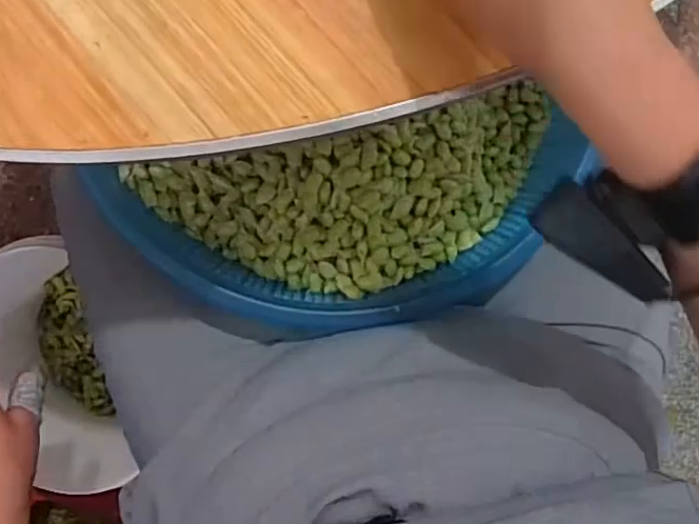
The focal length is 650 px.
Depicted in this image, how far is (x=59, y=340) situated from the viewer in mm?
921

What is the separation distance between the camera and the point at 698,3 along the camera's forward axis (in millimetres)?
1036

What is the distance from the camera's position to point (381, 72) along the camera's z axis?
0.934 ft

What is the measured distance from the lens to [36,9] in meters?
0.274

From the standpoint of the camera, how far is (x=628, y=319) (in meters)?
0.477

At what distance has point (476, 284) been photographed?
0.472m

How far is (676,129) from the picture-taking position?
0.217 metres
